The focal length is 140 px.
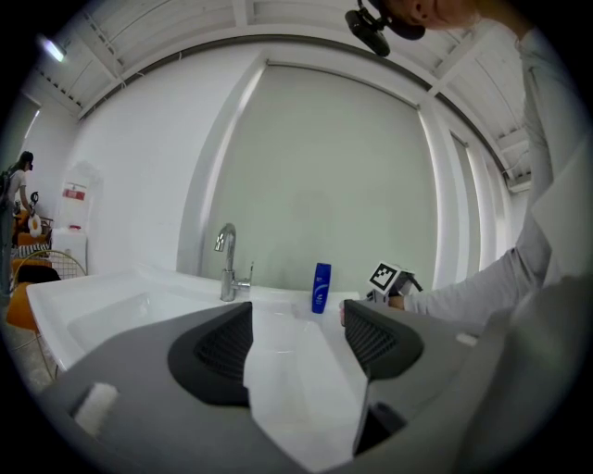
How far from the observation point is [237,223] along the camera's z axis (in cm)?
64.0

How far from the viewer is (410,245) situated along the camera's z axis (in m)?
0.73

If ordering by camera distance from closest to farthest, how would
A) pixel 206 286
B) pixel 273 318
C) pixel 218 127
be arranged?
pixel 273 318
pixel 206 286
pixel 218 127

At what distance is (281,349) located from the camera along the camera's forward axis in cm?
35.9

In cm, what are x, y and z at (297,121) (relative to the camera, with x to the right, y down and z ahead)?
(-0.3, -69.5, 71.3)

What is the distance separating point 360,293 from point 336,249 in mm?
281

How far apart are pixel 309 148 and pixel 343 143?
8.72 inches

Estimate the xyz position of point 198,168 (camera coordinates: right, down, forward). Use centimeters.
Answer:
(-44.2, -30.0, 50.7)

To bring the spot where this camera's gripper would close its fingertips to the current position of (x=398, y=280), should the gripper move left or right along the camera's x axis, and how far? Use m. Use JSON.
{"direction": "right", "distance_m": 0.213}

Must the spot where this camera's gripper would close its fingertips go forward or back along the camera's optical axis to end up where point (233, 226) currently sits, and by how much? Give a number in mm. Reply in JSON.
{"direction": "forward", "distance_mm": 278}

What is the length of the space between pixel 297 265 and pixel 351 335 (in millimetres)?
584

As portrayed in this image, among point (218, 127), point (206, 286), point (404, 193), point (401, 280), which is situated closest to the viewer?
point (401, 280)

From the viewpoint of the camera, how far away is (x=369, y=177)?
28.71 inches

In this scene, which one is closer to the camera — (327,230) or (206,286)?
(206,286)

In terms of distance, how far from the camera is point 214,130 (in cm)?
53.2

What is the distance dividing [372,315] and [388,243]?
2.642 ft

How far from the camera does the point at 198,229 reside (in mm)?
590

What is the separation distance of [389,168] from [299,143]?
587 millimetres

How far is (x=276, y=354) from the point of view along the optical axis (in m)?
0.35

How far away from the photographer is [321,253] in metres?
0.67

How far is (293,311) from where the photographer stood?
0.43 metres

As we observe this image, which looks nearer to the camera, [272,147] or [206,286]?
[206,286]

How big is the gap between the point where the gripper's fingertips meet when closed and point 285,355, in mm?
387

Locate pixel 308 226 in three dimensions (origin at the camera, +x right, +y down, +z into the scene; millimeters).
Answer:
(47, -44, 673)

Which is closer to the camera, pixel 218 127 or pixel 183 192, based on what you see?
pixel 183 192

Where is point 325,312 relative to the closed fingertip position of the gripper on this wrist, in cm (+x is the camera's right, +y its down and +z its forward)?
(9.0, 22.6, 35.1)

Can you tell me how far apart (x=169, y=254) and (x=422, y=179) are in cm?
155.5
